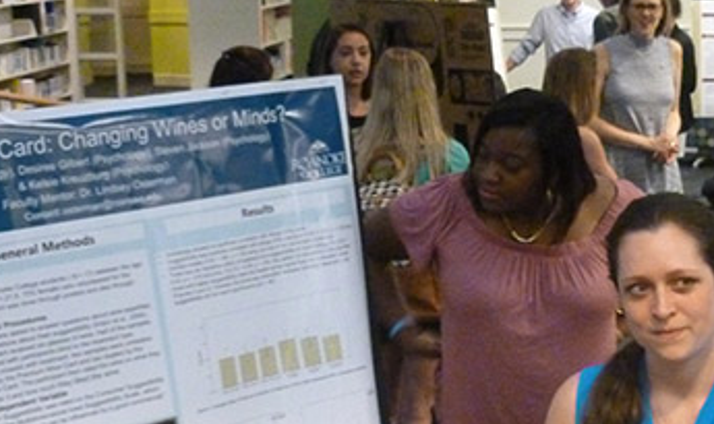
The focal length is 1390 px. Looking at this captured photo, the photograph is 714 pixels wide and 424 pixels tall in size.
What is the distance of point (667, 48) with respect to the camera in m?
7.01

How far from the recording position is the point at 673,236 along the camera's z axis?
2.14 meters

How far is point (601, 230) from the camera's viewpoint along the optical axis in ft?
9.45

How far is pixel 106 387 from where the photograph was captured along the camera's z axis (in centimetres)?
222

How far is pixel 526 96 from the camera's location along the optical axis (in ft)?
9.88

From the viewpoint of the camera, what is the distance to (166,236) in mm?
2270

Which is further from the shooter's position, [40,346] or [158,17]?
[158,17]

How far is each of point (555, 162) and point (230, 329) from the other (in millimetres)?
873

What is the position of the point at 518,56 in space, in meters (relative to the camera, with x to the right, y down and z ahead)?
(1.07, -1.03, 9.23)

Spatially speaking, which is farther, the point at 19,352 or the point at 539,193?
the point at 539,193

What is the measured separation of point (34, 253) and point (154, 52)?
668 cm

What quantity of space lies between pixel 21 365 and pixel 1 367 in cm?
3

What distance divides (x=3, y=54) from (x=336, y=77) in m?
9.96

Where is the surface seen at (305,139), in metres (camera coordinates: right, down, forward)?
(-0.09, -0.12, 2.45)

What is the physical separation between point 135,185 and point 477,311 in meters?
0.87

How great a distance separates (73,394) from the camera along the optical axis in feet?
7.17

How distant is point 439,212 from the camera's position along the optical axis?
117 inches

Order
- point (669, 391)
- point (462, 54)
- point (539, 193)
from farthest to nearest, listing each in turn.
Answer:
point (462, 54) → point (539, 193) → point (669, 391)

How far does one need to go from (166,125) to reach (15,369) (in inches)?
17.8

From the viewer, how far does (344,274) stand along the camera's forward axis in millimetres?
2486

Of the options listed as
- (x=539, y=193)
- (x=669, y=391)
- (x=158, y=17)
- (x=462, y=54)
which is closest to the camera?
(x=669, y=391)

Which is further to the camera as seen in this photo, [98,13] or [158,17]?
[98,13]

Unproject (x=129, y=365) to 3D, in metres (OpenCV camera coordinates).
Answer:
(-0.36, 0.24, 2.23)
